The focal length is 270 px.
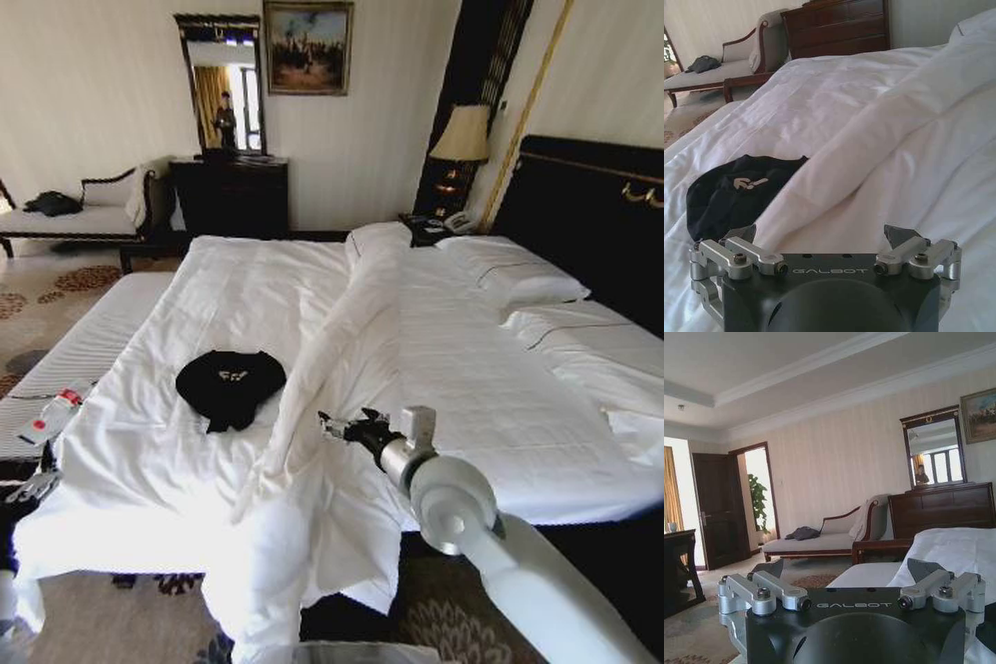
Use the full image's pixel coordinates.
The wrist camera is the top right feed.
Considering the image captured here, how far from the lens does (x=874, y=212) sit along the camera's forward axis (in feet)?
1.164

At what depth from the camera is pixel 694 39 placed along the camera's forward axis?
3.856 metres

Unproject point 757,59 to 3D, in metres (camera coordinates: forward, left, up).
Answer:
(3.076, 0.837, 1.238)

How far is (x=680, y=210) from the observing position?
62.3cm

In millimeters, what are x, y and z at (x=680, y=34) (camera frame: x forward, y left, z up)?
(3851, 2219, 1969)

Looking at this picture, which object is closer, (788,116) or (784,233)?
(784,233)

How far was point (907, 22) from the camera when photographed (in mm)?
3193

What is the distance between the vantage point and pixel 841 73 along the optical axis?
133.0 centimetres

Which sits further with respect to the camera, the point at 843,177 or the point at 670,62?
the point at 670,62

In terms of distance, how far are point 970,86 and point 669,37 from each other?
4709 mm

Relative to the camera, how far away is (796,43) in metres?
3.138

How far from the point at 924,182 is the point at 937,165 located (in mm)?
37

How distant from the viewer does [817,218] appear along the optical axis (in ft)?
1.041

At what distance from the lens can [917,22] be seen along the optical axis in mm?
3169

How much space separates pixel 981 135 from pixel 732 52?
397.2cm

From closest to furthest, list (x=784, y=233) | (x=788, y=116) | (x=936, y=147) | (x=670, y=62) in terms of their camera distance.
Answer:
(x=784, y=233) → (x=936, y=147) → (x=788, y=116) → (x=670, y=62)

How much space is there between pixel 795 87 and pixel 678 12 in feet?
11.843

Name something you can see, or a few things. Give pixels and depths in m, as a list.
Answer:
- shirt (739, 193): 0.543 m
